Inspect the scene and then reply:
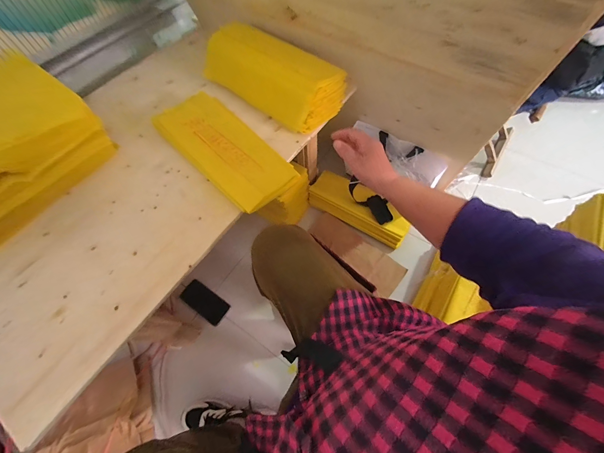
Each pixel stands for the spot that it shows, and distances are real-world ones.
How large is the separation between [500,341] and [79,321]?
0.61m

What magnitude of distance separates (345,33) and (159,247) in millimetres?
633

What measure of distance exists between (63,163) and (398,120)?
0.85 meters

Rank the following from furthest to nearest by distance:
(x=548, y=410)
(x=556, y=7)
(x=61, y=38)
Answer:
(x=61, y=38)
(x=556, y=7)
(x=548, y=410)

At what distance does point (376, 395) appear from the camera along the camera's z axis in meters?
0.19

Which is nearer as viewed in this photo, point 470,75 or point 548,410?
point 548,410

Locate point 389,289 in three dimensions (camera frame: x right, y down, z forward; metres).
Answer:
(0.290, 0.206, 0.873)

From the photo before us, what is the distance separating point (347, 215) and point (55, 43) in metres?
0.96

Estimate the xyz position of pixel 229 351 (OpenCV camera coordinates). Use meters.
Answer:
(-0.223, 0.382, 0.809)

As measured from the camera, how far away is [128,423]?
720 millimetres

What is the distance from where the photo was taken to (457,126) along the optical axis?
0.68 meters

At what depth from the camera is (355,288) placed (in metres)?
0.45

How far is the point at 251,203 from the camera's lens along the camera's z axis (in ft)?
1.71

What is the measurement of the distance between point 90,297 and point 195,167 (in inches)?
12.90

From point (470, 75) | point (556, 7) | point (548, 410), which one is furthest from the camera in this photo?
point (470, 75)

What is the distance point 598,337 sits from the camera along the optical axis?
0.13 m

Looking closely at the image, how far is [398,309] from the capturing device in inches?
16.85

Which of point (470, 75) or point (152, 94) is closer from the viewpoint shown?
point (470, 75)

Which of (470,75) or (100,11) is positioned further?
(100,11)

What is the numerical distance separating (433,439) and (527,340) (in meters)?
0.08

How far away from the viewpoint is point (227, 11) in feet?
2.62

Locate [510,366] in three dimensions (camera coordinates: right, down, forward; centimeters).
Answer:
(11.9, 8.0, 15.1)

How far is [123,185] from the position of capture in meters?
0.61
